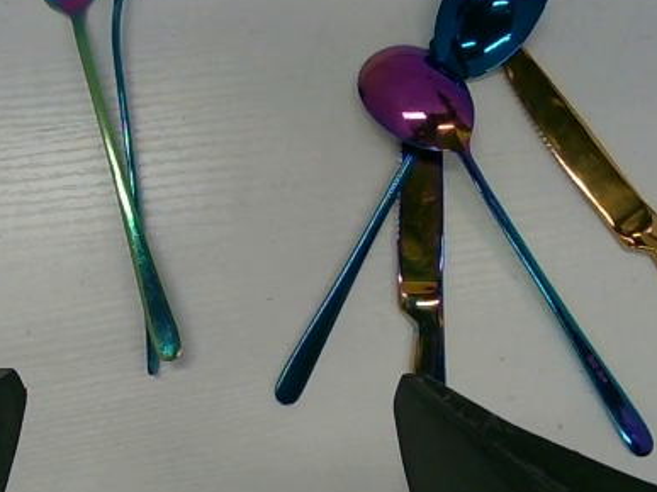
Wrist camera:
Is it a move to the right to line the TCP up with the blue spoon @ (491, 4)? Yep.
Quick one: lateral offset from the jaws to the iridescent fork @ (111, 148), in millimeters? Left by 46 millimeters.
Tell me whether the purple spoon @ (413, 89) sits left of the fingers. Nope.
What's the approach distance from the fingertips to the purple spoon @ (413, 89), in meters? 0.157 meters.
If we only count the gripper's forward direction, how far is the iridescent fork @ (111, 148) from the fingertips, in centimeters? 14.6 centimeters.
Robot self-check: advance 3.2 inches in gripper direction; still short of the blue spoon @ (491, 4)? Yep.
